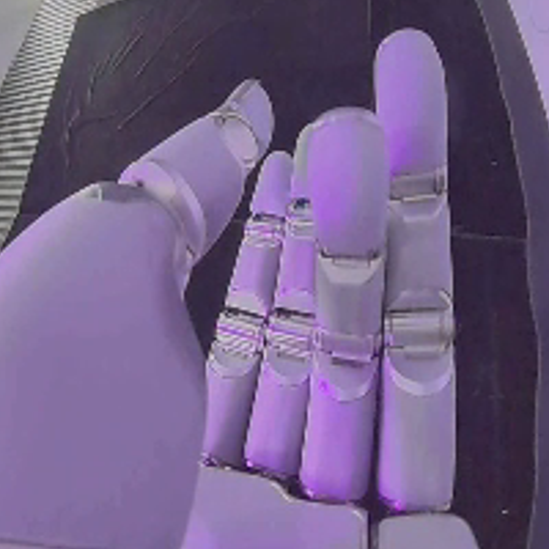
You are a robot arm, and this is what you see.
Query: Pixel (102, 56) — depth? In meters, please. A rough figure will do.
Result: 1.11 meters
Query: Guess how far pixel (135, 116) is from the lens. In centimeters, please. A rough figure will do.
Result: 99 centimeters
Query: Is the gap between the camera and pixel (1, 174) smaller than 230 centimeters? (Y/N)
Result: Y
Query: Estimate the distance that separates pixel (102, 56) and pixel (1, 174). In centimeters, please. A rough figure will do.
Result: 55 centimeters
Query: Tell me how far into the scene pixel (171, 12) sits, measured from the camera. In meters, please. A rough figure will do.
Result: 1.11 meters
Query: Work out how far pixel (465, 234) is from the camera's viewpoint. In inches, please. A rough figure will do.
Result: 33 inches
